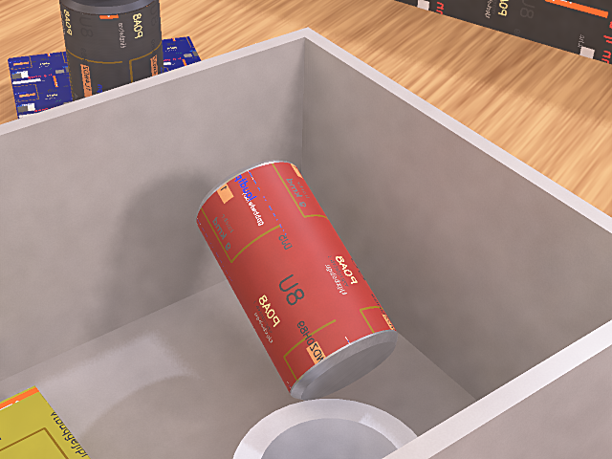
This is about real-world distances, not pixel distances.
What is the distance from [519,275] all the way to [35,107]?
0.459 m

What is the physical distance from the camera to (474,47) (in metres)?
0.985

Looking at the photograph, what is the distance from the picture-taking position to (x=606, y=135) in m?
0.863

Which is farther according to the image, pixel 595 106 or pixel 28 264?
pixel 595 106

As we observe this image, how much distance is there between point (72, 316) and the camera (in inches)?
24.63

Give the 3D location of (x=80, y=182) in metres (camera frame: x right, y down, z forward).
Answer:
(-0.129, -0.027, 0.576)

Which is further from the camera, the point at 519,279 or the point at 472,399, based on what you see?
the point at 472,399

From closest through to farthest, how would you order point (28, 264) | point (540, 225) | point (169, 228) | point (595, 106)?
point (540, 225) → point (28, 264) → point (169, 228) → point (595, 106)

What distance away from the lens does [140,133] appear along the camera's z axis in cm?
58.4

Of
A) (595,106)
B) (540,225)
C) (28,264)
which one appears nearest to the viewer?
(540,225)

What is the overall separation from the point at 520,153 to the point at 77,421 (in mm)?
434

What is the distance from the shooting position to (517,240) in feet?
1.740

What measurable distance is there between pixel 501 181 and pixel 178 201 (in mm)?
210

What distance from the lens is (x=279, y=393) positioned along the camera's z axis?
61.4 centimetres

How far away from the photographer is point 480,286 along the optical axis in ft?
1.871

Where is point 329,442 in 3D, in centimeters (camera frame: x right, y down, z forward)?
(1.3, 11.6, 54.8)

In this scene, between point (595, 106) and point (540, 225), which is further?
point (595, 106)

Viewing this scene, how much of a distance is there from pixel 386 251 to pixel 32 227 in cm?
21.6

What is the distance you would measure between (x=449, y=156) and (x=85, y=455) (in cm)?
25.6

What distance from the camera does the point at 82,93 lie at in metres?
0.776

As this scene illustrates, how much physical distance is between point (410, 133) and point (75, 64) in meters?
0.311

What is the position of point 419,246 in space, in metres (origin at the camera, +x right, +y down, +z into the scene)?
(0.068, 0.010, 0.605)

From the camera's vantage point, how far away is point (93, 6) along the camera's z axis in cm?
72.9
